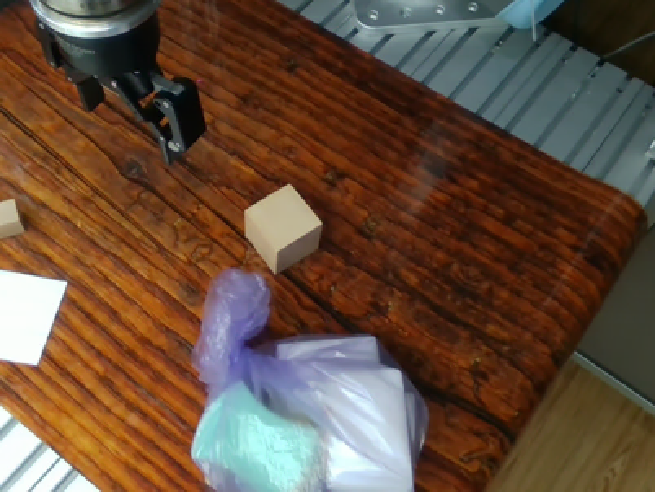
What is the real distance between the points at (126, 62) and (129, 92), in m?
0.04
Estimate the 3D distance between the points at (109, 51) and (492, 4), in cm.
55.8
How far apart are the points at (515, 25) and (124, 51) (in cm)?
56.0
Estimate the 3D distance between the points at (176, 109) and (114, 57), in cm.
5.8
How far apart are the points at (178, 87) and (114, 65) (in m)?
0.05
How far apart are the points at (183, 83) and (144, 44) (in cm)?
4.0
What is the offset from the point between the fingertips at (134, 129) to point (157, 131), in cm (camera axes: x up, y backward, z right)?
-0.7, 6.1, 2.9
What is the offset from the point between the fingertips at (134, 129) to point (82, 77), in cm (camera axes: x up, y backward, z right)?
3.6, 5.5, -3.1
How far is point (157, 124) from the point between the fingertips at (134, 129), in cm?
7.5
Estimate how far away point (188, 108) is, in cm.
56.2
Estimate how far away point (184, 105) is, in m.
0.55
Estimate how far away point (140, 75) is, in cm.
54.6
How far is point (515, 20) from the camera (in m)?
0.89
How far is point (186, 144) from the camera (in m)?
0.58
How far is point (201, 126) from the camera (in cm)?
58.3
